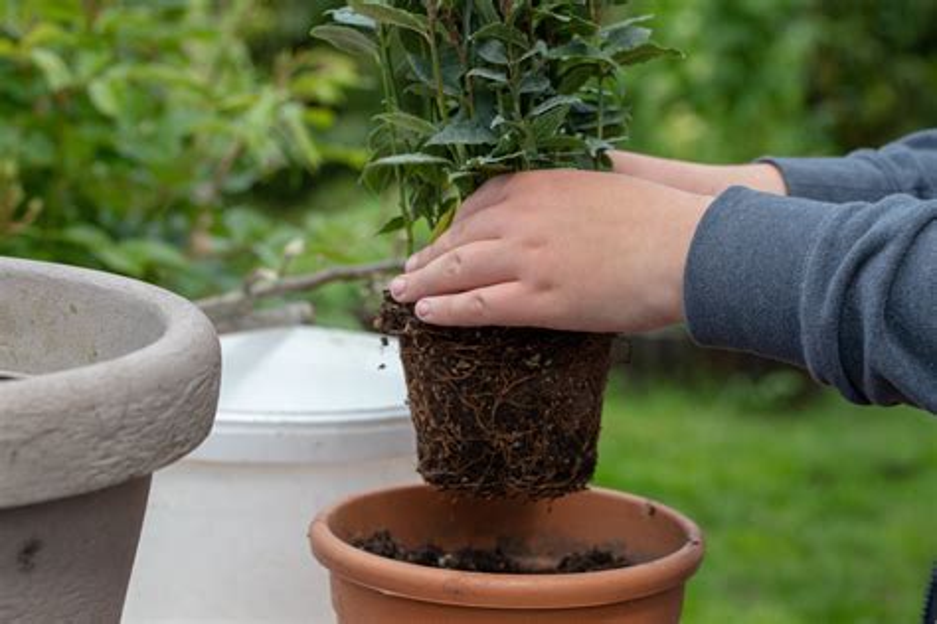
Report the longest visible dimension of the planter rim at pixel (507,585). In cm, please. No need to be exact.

Around 21 cm, longest side.

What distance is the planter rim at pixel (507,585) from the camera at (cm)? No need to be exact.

Close to 133 cm.

